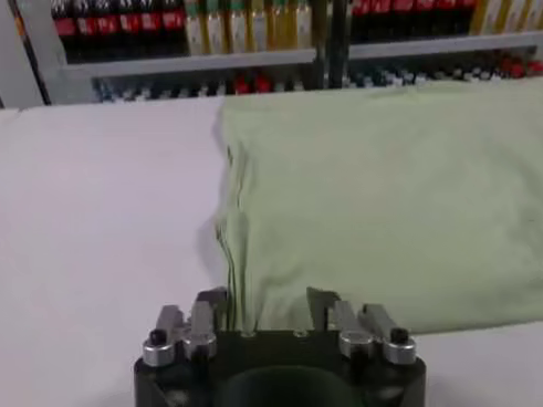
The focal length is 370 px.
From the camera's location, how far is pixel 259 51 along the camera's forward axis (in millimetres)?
1253

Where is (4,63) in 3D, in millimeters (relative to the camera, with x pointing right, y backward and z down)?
(-1403, -1816, -737)

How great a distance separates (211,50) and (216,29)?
0.067m

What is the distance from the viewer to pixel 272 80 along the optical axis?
1335mm

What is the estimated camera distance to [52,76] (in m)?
1.228

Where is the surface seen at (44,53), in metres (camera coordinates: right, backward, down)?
(-0.770, -1.183, -0.509)

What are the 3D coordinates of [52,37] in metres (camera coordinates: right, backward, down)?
(-0.752, -1.198, -0.571)

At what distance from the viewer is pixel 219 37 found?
122.2cm

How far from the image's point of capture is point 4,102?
193.4 cm

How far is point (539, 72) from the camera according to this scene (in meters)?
1.361

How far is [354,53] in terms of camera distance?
123.4cm

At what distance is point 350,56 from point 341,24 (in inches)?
4.28

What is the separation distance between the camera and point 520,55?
4.637 ft

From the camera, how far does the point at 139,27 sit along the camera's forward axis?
1.186 metres

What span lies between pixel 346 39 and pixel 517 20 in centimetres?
59.1

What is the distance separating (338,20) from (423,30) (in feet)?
1.053
